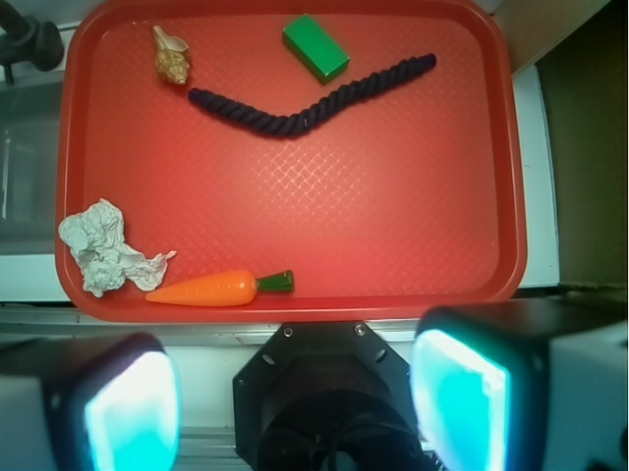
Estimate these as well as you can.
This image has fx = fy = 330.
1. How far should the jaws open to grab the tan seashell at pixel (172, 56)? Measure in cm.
Probably around 2.7 centimetres.
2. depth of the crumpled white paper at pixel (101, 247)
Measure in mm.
256 millimetres.
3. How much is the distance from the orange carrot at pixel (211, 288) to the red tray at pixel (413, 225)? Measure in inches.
They're about 7.1 inches apart.
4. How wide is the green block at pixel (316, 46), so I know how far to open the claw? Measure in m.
0.034 metres or so.
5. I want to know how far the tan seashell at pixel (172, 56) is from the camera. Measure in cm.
Roughly 25.8 centimetres from the viewpoint.
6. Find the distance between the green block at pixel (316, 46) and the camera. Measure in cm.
It's 27.8 centimetres away.
